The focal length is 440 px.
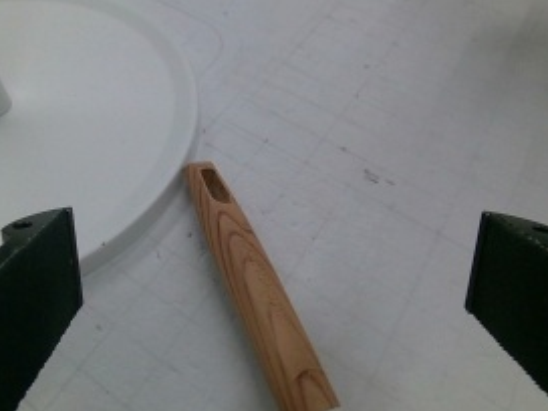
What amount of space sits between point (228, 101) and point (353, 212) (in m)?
0.092

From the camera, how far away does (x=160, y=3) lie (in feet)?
0.932

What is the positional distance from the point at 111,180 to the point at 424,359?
0.152m

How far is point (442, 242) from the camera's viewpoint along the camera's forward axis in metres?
0.211

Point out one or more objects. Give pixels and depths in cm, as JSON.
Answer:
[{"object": "whisk", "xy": [260, 301], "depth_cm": 16.3}]

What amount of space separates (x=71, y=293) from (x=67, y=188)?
4.56 inches

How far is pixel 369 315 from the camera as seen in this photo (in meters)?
0.186

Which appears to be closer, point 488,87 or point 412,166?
point 412,166

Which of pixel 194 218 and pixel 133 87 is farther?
pixel 133 87

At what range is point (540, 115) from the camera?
0.875ft

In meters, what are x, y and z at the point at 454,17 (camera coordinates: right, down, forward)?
(0.123, -0.129, 0.312)

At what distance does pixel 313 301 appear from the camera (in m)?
0.186

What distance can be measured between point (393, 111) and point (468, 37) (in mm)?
96

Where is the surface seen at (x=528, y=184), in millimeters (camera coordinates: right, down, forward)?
(130, -11, 237)

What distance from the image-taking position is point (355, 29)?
292 millimetres

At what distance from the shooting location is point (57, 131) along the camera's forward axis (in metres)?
0.204

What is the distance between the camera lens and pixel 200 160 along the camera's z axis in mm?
218

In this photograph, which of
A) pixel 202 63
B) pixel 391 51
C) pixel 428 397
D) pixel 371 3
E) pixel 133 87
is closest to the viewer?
pixel 428 397
